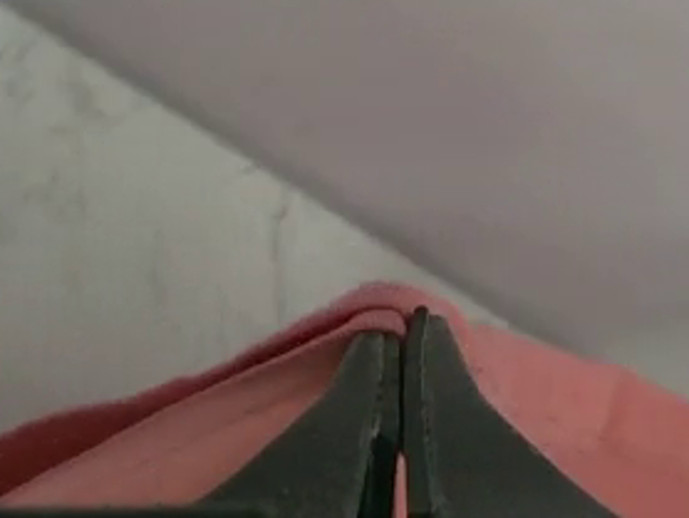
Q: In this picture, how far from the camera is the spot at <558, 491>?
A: 79mm
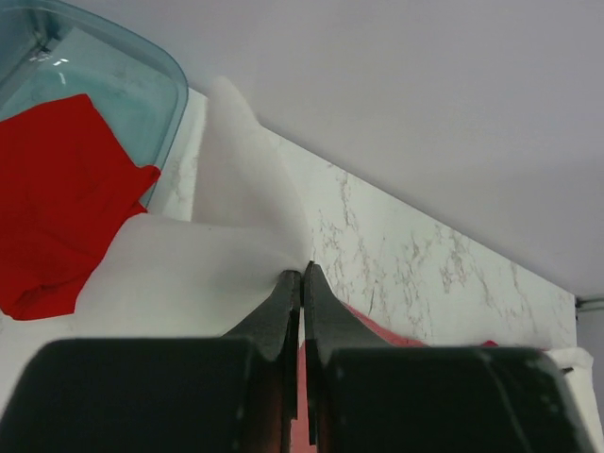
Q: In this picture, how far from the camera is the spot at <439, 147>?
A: 568mm
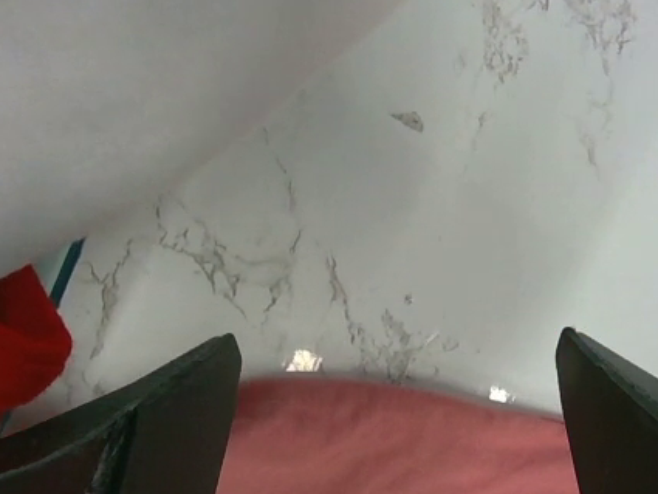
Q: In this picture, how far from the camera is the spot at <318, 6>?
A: 193mm
